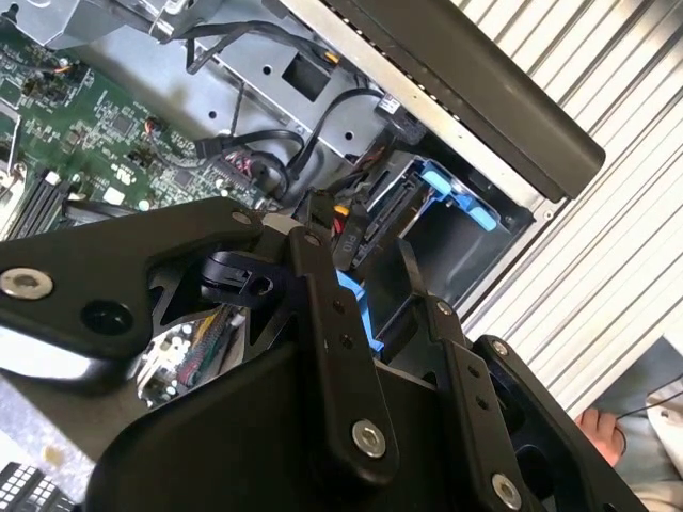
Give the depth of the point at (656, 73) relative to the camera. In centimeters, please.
35.5

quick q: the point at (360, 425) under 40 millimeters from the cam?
no

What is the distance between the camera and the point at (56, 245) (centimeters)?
7.1

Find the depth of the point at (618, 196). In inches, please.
15.2

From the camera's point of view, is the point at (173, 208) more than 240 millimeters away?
no

